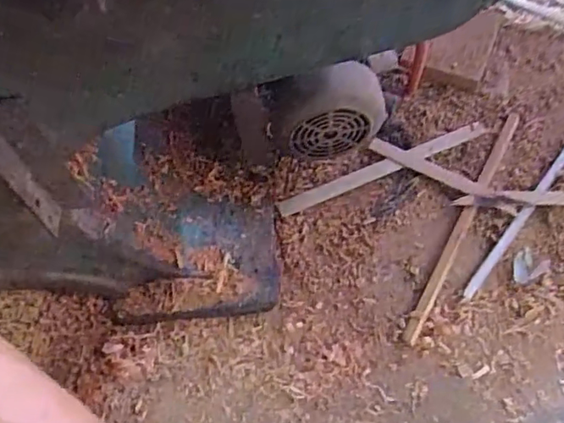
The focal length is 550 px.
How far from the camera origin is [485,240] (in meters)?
1.116

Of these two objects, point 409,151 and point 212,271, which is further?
point 409,151

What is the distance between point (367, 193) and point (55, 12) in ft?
2.649

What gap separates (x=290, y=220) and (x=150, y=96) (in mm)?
588

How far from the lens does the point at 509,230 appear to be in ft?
3.662

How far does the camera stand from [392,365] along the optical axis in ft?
3.281

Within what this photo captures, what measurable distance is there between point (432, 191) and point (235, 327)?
50.7 cm

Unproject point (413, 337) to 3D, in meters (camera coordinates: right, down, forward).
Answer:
(0.241, 0.232, 1.015)

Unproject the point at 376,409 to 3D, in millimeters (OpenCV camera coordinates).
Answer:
(163, 343, 956)

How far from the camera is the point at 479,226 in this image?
113.0cm

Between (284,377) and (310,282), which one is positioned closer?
(284,377)

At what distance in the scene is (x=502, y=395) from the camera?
969 mm

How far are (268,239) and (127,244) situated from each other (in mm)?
279

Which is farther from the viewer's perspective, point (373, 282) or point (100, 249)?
point (373, 282)

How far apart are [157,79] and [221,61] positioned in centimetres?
7.3

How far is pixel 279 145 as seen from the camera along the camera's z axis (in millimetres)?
1040

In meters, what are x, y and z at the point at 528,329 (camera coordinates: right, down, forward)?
(0.455, 0.219, 1.025)

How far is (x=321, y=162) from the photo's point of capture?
120.2 cm

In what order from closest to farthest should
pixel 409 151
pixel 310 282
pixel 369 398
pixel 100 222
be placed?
1. pixel 100 222
2. pixel 369 398
3. pixel 310 282
4. pixel 409 151

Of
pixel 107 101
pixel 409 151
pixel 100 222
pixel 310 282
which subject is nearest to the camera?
pixel 107 101

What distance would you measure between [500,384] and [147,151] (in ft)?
2.519

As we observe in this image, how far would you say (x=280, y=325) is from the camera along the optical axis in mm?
1040

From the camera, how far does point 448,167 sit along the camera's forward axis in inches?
47.48
